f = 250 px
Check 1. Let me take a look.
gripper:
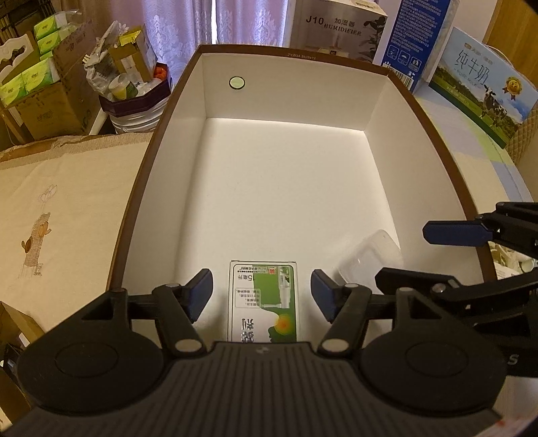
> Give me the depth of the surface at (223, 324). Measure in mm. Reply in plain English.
It's roughly 194 mm from the lens.
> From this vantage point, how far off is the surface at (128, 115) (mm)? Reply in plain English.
It's 750 mm away.
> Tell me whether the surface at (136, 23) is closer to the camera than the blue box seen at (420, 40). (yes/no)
No.
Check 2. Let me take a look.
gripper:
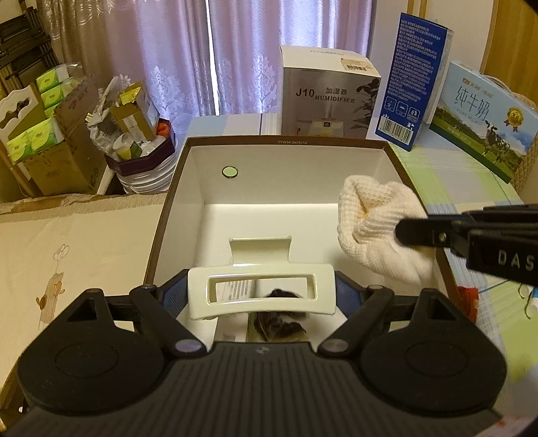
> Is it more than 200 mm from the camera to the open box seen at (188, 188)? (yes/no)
Yes.
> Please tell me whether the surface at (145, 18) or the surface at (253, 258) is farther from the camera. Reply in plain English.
That would be the surface at (145, 18).
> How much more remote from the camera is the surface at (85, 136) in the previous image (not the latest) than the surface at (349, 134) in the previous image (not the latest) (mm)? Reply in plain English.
Estimated 342 mm.
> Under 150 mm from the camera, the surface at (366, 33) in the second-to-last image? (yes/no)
No.
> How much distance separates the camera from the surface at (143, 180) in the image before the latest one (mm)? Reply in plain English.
About 138 mm.
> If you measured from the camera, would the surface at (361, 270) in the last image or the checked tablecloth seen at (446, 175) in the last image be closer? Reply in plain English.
Pretty sure it's the surface at (361, 270) in the last image.
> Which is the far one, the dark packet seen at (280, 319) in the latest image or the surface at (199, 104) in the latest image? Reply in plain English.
The surface at (199, 104) in the latest image lies farther out.
